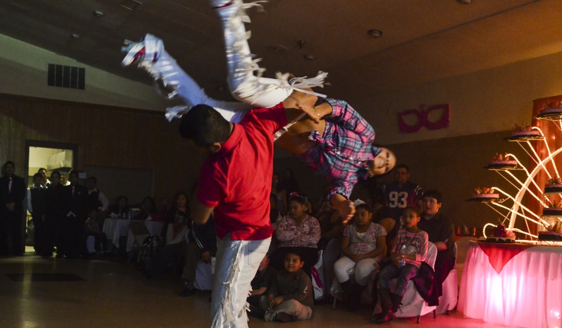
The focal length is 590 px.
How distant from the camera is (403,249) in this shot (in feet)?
16.6

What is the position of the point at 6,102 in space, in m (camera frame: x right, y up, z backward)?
(-4.82, 1.08, -10.38)

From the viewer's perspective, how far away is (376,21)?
19.9 ft

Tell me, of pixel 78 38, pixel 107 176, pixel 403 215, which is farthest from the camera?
pixel 107 176

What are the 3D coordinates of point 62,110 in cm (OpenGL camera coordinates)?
(-401, 98, -1087)

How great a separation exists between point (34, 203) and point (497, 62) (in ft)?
25.4

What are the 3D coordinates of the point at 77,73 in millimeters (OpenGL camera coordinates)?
(-3716, 1646, -10797)

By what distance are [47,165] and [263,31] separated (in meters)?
6.91

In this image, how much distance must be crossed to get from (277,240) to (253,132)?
3.72 meters

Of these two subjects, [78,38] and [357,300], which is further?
[78,38]

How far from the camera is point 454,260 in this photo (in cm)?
527

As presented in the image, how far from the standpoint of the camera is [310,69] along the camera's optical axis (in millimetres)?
7852

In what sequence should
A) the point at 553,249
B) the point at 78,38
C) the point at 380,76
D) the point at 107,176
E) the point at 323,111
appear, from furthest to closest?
the point at 107,176
the point at 78,38
the point at 380,76
the point at 553,249
the point at 323,111

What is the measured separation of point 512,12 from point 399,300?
273cm

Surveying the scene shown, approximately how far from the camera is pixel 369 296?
533 centimetres

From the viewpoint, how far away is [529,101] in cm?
617

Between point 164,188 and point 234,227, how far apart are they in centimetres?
958

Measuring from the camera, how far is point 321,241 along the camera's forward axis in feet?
19.2

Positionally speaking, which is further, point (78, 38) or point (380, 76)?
point (78, 38)

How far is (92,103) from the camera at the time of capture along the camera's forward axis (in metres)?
11.0

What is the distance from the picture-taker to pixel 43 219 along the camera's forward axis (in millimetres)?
9758

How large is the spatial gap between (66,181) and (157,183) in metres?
1.70

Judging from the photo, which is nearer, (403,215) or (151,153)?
(403,215)
